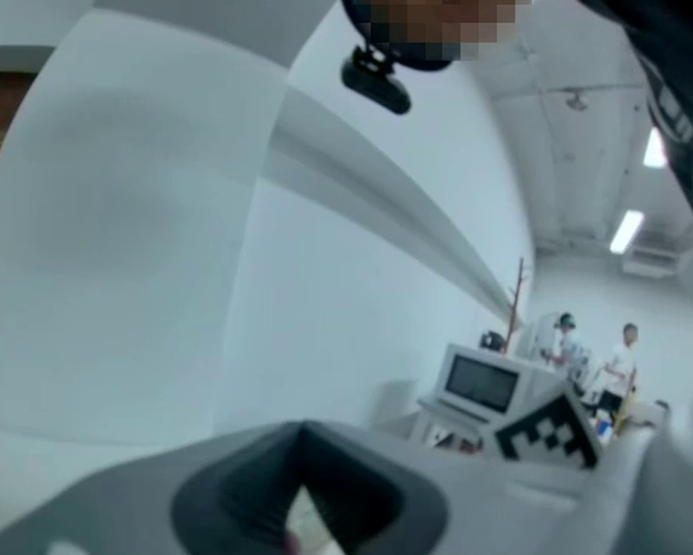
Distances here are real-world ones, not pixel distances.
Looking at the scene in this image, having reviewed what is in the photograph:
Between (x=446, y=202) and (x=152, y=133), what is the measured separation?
905 millimetres

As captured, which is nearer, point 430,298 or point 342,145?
point 342,145

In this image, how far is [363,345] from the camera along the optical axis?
2.686ft

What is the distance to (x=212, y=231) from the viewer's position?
11.76 inches

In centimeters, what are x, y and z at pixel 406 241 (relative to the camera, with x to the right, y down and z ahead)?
(24.8, -15.1, 95.8)

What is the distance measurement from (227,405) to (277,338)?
0.733 feet

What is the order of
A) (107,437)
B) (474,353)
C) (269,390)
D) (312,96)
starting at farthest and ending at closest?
(474,353), (269,390), (312,96), (107,437)

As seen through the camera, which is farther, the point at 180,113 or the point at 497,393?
the point at 497,393

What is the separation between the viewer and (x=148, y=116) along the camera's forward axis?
220 mm

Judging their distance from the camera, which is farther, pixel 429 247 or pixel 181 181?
pixel 429 247

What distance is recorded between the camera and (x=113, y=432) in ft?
0.607

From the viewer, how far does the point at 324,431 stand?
9.0 centimetres

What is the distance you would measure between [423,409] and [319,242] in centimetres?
75.4

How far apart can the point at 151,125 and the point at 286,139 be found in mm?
384

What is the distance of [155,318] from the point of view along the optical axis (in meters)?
0.246

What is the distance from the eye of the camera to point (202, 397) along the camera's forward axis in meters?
0.290

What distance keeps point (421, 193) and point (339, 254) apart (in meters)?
0.349

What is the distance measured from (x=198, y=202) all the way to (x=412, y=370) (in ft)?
3.752

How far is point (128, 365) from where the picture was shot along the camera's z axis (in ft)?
0.708

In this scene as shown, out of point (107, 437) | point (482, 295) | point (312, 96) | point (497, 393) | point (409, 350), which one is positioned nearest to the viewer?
point (107, 437)

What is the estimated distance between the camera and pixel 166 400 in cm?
25.0

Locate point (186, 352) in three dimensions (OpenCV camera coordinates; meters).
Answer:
(-0.236, 0.108, 0.275)

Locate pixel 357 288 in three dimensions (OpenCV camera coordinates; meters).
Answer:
(0.039, 0.035, 0.773)
